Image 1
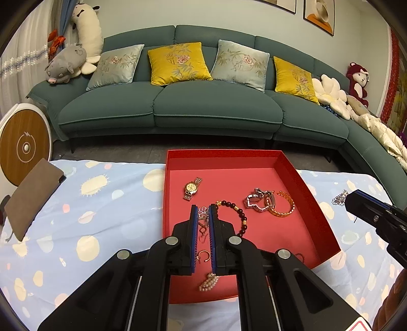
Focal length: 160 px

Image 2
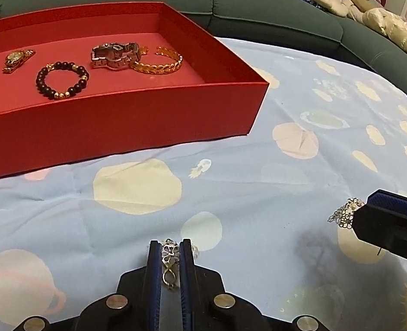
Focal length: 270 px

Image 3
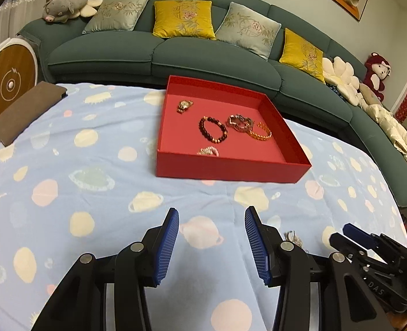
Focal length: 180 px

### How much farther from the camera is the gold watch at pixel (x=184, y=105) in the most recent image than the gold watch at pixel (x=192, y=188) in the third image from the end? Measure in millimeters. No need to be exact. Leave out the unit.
84

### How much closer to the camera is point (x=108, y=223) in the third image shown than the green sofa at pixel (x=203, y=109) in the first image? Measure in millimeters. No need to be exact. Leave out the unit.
546

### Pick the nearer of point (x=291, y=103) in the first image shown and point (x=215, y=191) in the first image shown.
point (x=215, y=191) in the first image shown

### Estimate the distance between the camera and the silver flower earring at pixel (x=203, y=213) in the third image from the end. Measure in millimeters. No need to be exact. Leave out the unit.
238

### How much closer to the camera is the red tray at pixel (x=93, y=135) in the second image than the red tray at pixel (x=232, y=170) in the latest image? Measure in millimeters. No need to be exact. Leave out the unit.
89

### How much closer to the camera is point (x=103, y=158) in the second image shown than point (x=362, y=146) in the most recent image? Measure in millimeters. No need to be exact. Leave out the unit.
680

